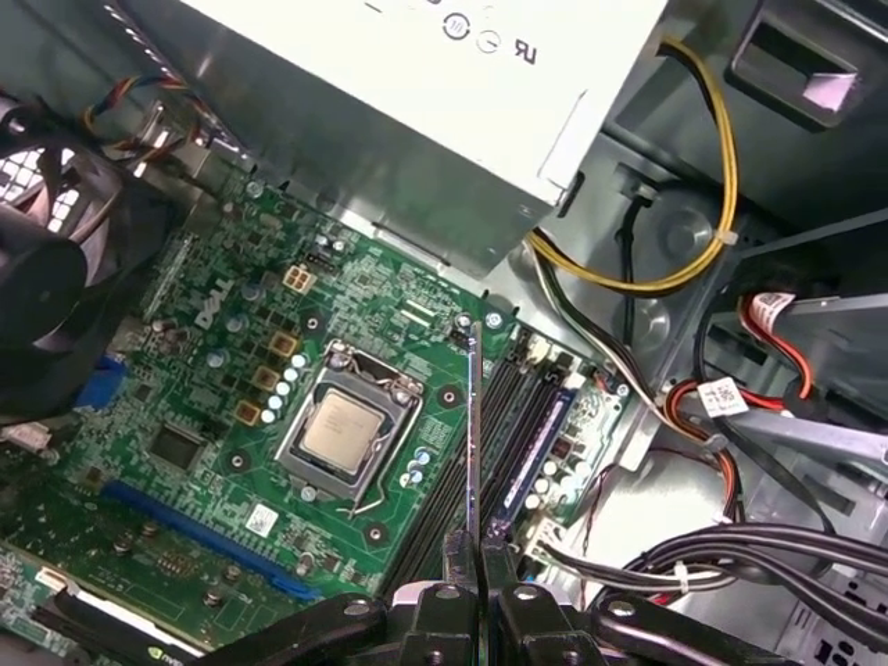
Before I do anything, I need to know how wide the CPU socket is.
4.9 cm
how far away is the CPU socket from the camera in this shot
26.2 cm
